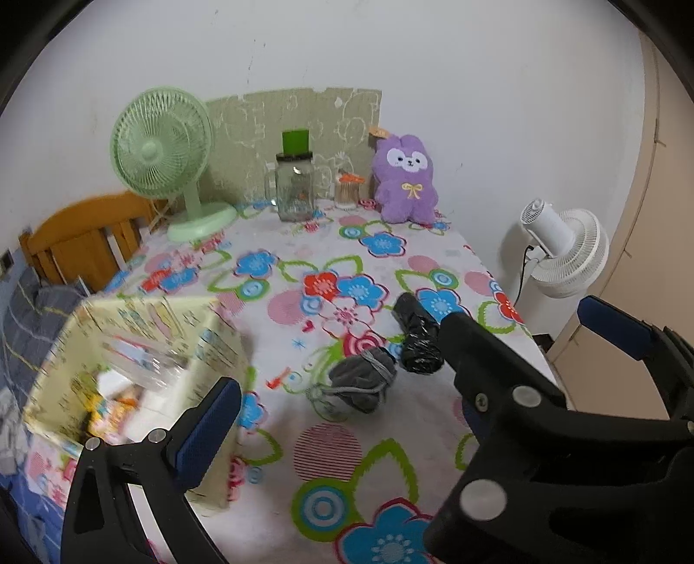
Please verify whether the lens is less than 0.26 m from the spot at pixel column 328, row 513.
yes
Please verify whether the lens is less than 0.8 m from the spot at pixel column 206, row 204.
yes
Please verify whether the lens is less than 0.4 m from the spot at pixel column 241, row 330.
yes
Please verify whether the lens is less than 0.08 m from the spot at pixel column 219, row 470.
no
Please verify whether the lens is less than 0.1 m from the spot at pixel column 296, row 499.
no
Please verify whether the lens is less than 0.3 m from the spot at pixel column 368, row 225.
no
